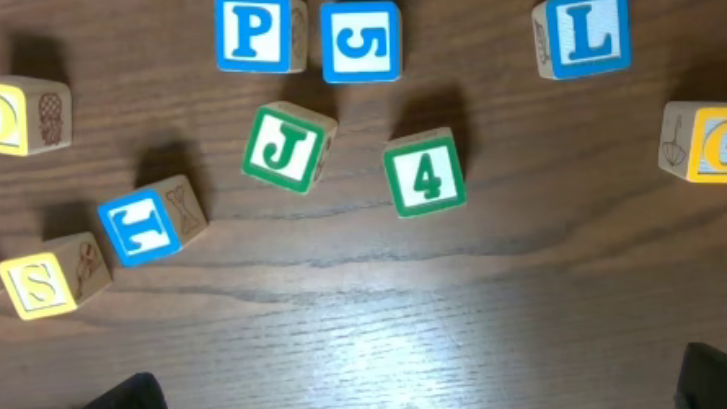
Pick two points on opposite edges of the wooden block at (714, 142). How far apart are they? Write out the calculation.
Actual size ≈ 3.2 cm
Opposite edges: (711, 183), (718, 103)
Apparent size = √((718 - 711)² + (183 - 103)²) = 80 px
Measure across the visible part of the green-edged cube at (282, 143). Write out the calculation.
Actual size ≈ 3.2 cm
Opposite edges: (251, 133), (325, 158)
Apparent size = √((325 - 251)² + (158 - 133)²) = 78 px
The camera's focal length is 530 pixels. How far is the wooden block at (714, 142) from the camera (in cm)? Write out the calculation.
Depth = focal length × actual size / apparent size = 530 × 3.2 / 80 = 21.2 cm
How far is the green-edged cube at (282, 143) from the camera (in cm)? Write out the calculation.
Depth = focal length × actual size / apparent size = 530 × 3.2 / 78 = 21.7 cm
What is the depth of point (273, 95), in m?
0.24
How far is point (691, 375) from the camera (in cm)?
9.0
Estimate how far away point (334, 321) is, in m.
0.27
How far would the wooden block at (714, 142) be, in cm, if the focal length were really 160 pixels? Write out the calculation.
Depth = focal length × actual size / apparent size = 160 × 3.2 / 80 = 6.4 cm
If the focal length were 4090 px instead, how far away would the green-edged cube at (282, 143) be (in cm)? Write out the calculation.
Depth = focal length × actual size / apparent size = 4090 × 3.2 / 78 = 167.8 cm
